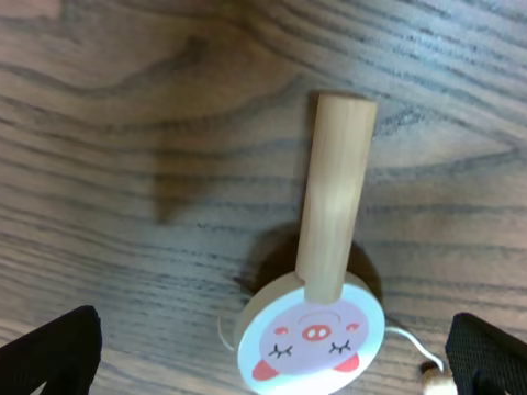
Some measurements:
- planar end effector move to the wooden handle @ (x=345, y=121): right by 1.9 centimetres and up by 4.9 centimetres
